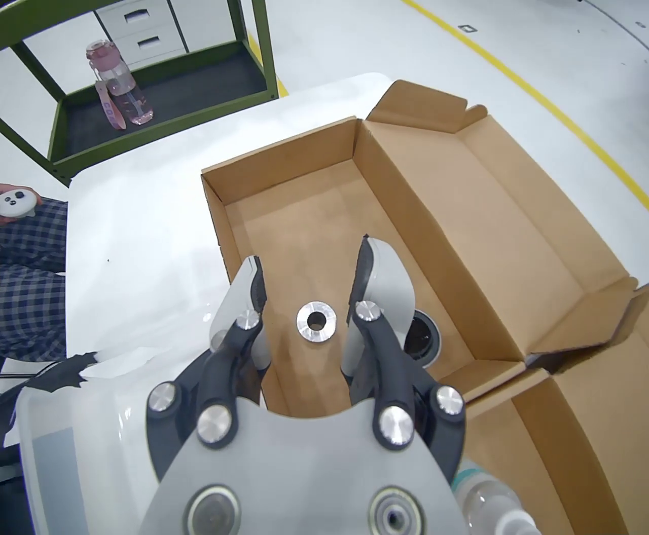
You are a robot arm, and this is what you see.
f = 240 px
- The surface at <387, 297> is how far from the camera, in inches? Reply in plain English.
- The depth of the surface at <387, 297> is 3.9 inches.
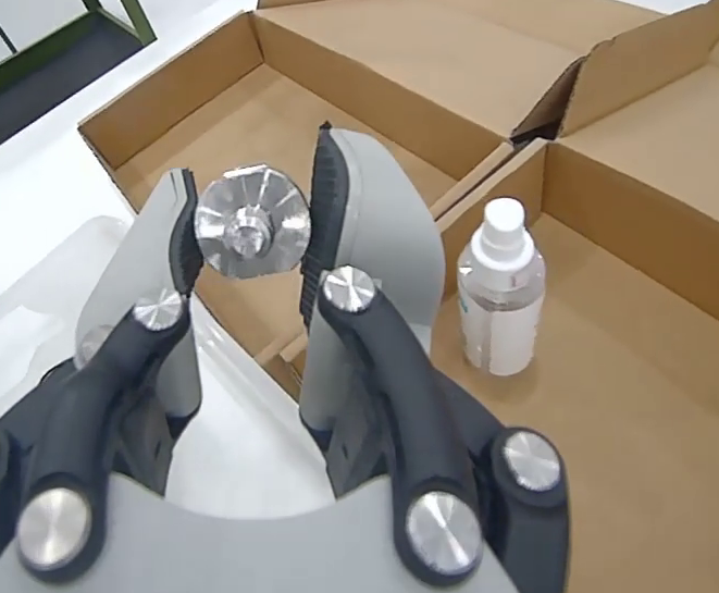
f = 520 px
- The surface at <660, 499> is how far from the camera, in inches? Reply in plain English.
- The depth of the surface at <660, 499> is 11.7 inches.
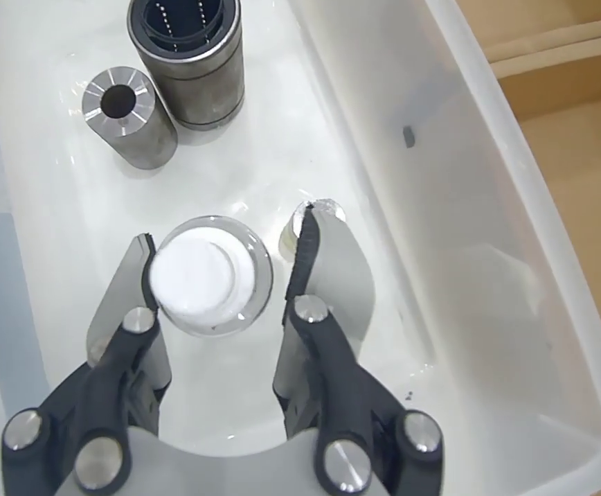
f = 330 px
- The smaller steel bush @ <128, 119> is how far from the camera, in inches? Reply in plain English.
- The depth of the smaller steel bush @ <128, 119> is 5.8 inches.
